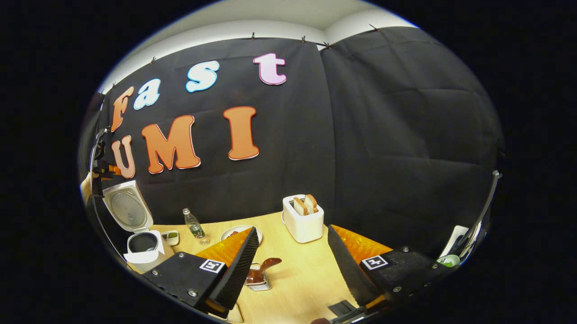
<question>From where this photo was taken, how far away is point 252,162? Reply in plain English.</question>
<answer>Approximately 28 inches.</answer>
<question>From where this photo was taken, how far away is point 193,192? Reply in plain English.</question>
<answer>Approximately 25 inches.</answer>
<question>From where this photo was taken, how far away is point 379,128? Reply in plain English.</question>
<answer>Approximately 23 inches.</answer>
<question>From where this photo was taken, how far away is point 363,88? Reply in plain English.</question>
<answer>Approximately 24 inches.</answer>
